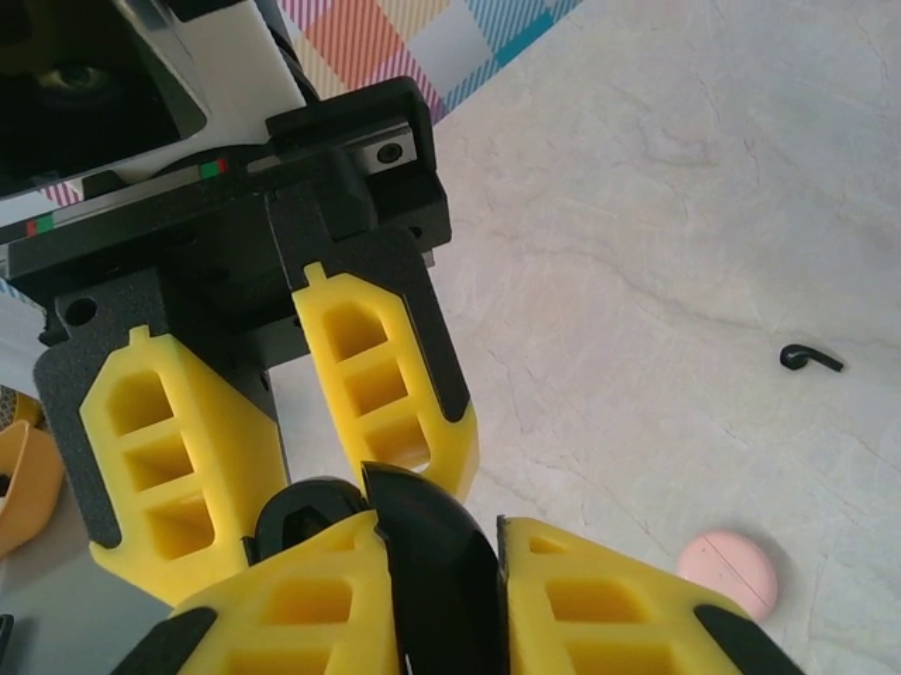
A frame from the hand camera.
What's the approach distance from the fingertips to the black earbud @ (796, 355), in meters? 0.232 meters from the fingertips.
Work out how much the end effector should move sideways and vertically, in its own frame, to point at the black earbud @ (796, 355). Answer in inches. You'd move 8.4 inches to the right and 3.4 inches down.
